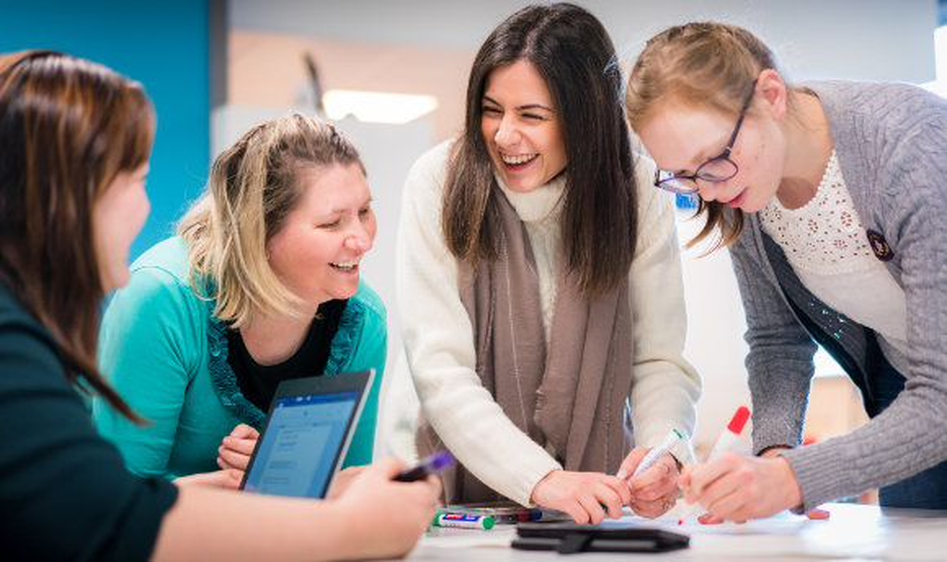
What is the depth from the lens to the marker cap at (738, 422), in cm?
156.6
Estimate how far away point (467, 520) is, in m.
1.393
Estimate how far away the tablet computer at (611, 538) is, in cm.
110.5
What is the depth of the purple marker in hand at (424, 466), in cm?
98.5
